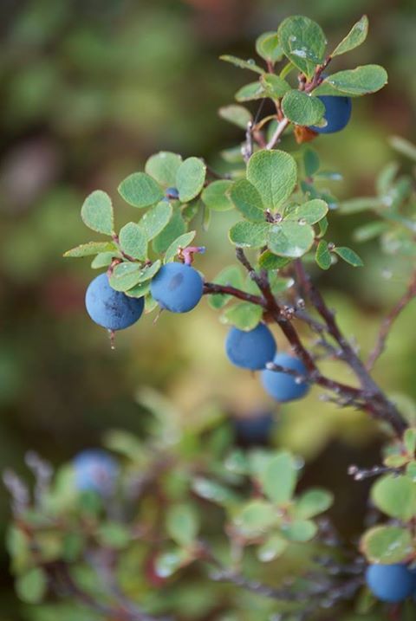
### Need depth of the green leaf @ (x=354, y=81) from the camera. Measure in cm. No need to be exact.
The green leaf @ (x=354, y=81) sits about 18 cm away.

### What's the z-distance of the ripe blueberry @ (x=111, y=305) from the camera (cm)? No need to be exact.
18 cm, roughly.

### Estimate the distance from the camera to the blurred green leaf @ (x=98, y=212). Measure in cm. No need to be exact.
The depth is 18 cm.

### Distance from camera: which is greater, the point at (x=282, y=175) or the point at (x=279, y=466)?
The point at (x=279, y=466) is more distant.

